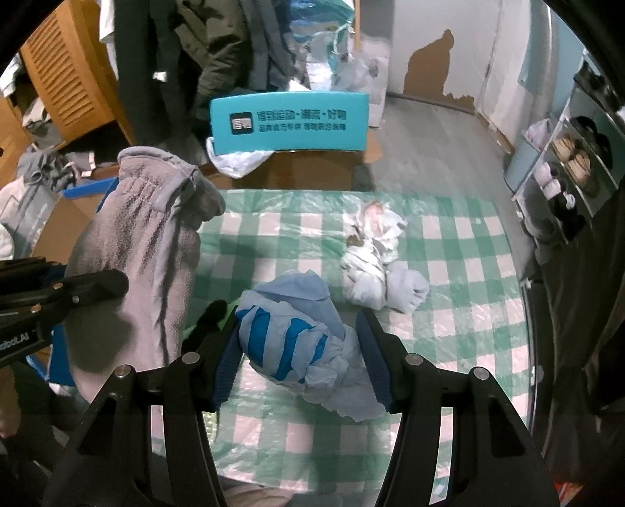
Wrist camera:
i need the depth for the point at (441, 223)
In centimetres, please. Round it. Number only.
32
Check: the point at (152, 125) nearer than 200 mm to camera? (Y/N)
N.
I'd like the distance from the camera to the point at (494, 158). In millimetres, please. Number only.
950
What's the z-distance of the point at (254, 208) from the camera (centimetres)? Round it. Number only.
35
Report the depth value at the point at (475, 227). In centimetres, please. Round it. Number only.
30
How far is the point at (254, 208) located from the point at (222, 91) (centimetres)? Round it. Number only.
31
